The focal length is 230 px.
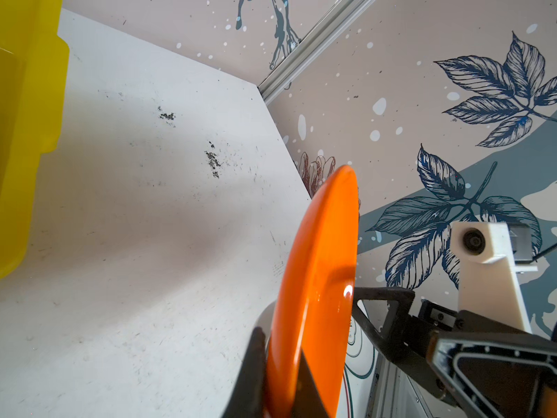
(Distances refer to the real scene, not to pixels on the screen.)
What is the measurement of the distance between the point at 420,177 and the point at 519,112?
7.19 inches

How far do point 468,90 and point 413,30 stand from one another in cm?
16.2

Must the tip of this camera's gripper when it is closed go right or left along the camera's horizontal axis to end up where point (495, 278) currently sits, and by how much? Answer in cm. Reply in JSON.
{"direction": "right", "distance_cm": 17.2}

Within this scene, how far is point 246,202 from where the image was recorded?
1.352ft

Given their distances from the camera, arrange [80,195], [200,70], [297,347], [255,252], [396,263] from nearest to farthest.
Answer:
[297,347], [80,195], [255,252], [200,70], [396,263]

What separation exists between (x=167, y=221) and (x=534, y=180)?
24.52 inches

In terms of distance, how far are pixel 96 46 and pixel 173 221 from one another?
0.24 m

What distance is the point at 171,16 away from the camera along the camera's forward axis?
388 millimetres

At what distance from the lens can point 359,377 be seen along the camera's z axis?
0.46 meters

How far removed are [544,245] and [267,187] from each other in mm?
524

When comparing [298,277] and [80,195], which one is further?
[80,195]

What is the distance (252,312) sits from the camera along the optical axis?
328 mm

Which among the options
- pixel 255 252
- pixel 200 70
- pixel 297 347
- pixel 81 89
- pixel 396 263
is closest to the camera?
pixel 297 347

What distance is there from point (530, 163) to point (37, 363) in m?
0.71

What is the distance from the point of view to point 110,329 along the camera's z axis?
203 millimetres

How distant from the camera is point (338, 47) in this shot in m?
0.58

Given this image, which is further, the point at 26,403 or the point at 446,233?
the point at 446,233

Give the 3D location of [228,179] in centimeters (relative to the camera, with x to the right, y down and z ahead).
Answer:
(-8.7, -4.7, 39.9)

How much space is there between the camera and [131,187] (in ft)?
0.87

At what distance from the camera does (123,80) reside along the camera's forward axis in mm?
315

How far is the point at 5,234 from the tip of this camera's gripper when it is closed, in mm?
135

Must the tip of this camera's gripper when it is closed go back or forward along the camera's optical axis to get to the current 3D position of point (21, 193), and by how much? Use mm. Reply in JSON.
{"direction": "forward", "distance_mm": 25}

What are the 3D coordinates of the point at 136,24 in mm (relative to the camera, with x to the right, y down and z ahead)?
(-231, -280, 369)

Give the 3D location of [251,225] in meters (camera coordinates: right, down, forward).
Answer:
(-0.047, 0.026, 0.398)

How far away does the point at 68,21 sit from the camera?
286 millimetres

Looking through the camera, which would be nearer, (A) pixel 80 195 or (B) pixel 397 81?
(A) pixel 80 195

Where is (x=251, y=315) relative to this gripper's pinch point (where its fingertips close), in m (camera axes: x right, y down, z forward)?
(-0.034, 0.088, 0.229)
